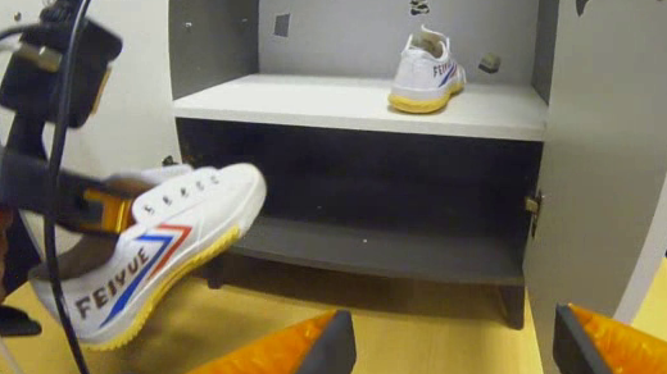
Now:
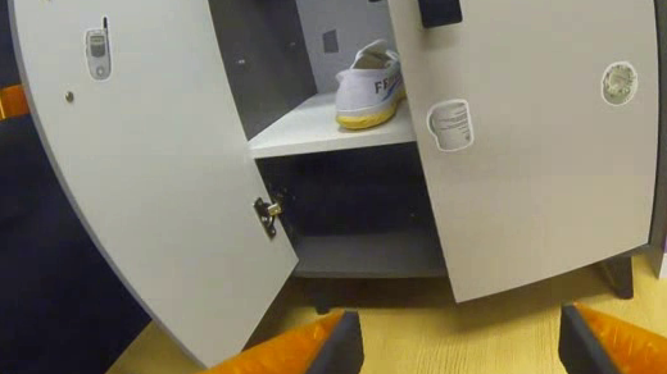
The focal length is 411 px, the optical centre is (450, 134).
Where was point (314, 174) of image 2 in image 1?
[236, 146]
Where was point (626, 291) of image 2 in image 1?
[512, 321]
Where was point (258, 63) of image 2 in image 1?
[204, 30]
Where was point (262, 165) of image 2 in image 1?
[183, 126]
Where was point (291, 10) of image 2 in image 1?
out of view
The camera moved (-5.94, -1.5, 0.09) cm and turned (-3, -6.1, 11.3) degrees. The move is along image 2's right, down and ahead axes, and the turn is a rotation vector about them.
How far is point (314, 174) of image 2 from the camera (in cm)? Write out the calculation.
Match in image 1: (236, 146)
Lens distortion: too large to triangulate
Depth by eye ~ 64.7 cm
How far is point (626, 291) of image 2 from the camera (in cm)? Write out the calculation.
Match in image 1: (512, 321)
Lens distortion: too large to triangulate
Depth by eye ~ 51.5 cm
